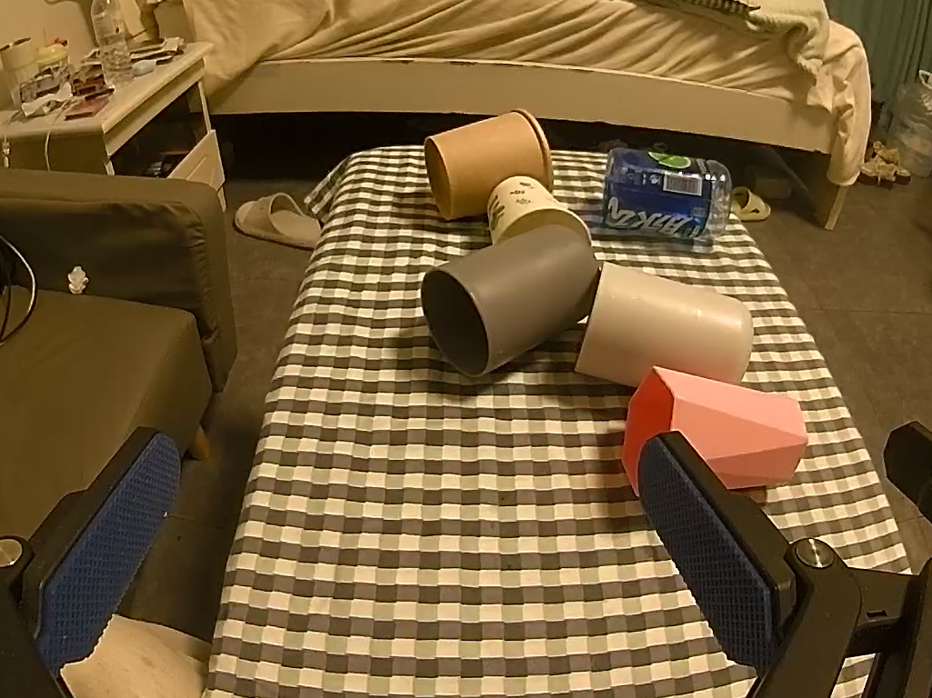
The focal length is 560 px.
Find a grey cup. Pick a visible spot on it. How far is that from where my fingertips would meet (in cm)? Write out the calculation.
Where the fingertips would meet: pixel (407, 420), depth ≈ 13.1 cm
Grey cup: pixel (496, 303), depth ≈ 31.3 cm
Ahead = object depth - fingertip depth = 31.3 - 13.1 = 18.2 cm
Right of the fingertips ≈ 5.0 cm
Down from the fingertips ≈ -1.9 cm
Distance = sqrt(ahead^2 + right^2 + down^2) = sqrt(18.2^2 + 5.0^2 + (-1.9)^2) = 19.0 cm
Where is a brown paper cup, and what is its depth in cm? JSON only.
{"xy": [470, 159], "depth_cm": 44.3}
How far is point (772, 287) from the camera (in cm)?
40.5
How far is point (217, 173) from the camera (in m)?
1.366
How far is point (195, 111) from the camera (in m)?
1.266
